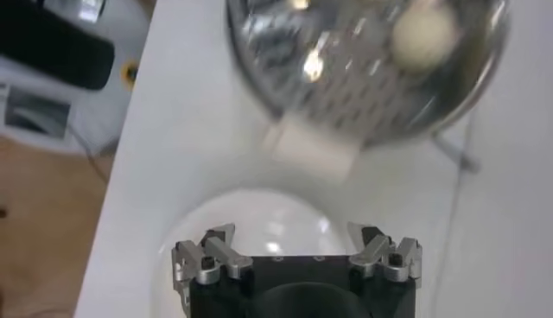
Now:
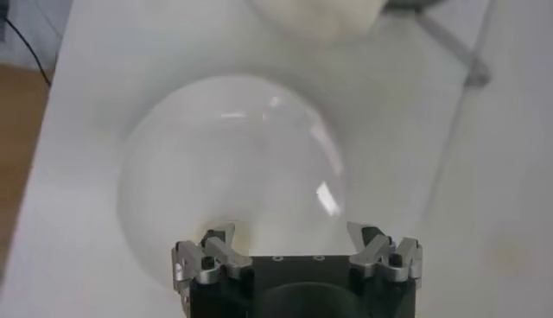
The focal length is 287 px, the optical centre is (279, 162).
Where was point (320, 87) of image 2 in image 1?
[321, 187]
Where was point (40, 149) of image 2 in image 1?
[90, 261]
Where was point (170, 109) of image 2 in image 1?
[192, 221]
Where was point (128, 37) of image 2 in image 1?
[158, 165]
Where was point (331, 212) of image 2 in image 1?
hidden
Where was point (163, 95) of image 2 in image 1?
[187, 208]
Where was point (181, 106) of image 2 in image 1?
[202, 218]
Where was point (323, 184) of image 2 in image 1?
hidden
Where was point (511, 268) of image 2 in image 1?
out of view
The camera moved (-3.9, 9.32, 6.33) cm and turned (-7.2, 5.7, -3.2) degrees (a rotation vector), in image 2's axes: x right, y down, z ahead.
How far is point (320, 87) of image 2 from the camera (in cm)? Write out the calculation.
Match in image 1: (321, 187)
Lens distortion: small
With the camera's turn undone = (321, 187) rotated by (7.2, -5.7, 3.2) degrees = (292, 152)
Parallax in y = 152 − 87 = 65 px
Pixels from centre = 152 − 162 = -10 px
Depth = (focal length × move down − pixels from centre × move ahead) / parallax = (287 × 9.32 − (-10) × 6.33) / 65 = (2674.84 − (-63.3)) / 65 = 2738.14 / 65 = 42.1 cm
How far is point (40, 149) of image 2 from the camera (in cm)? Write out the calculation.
Match in image 1: (90, 261)
Lens distortion: small
With the camera's turn undone = (90, 261) rotated by (7.2, -5.7, 3.2) degrees = (49, 216)
Parallax in y = 216 − 149 = 67 px
Pixels from centre = 216 − 162 = 54 px
Depth = (focal length × move down − pixels from centre × move ahead) / parallax = (287 × 9.32 − 54 × 6.33) / 67 = (2674.84 − 341.82) / 67 = 2333.02 / 67 = 34.8 cm
